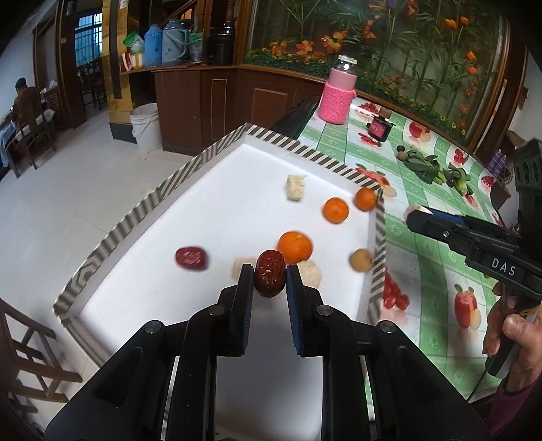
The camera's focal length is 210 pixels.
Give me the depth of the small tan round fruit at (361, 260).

19.6 cm, roughly.

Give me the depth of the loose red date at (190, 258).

16.1 cm, roughly.

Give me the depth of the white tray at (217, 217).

21.3 cm, roughly.

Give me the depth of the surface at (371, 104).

54.3 cm, roughly.

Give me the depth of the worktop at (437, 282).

21.4 cm, roughly.

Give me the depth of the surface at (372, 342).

6.4 cm, roughly.

